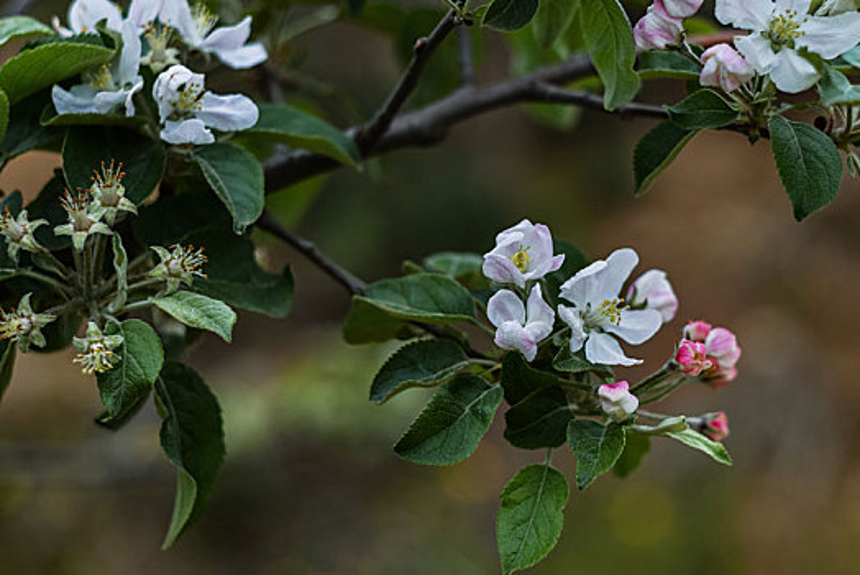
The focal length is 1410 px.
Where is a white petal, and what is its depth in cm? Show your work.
Pixel: (227, 112)
Edge pixels: (196, 112), (258, 115)
Apparent size = sqrt((258 - 196)**2 + (115 - 112)**2) = 62 px
Actual size ~ 2.1 cm
Distance = focal length * actual size / apparent size = 1410 * 2.1 / 62 = 47.8 cm
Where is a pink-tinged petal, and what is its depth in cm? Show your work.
Pixel: (637, 326)
Edge pixels: (608, 331), (662, 319)
Apparent size = sqrt((662 - 608)**2 + (331 - 319)**2) = 55 px
Actual size ~ 1.9 cm
Distance = focal length * actual size / apparent size = 1410 * 1.9 / 55 = 48.7 cm
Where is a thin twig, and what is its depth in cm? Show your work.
Pixel: (404, 84)
Edge pixels: (361, 151), (453, 12)
Apparent size = sqrt((453 - 361)**2 + (151 - 12)**2) = 167 px
Actual size ~ 6.1 cm
Distance = focal length * actual size / apparent size = 1410 * 6.1 / 167 = 51.5 cm
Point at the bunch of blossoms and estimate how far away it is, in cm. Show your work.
Pixel: (601, 322)
Edge pixels: (486, 260), (722, 385)
Apparent size = sqrt((722 - 486)**2 + (385 - 260)**2) = 267 px
Actual size ~ 8.8 cm
Distance = focal length * actual size / apparent size = 1410 * 8.8 / 267 = 46.5 cm
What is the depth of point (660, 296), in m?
0.49
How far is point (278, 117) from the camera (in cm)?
53.0
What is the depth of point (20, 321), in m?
0.44
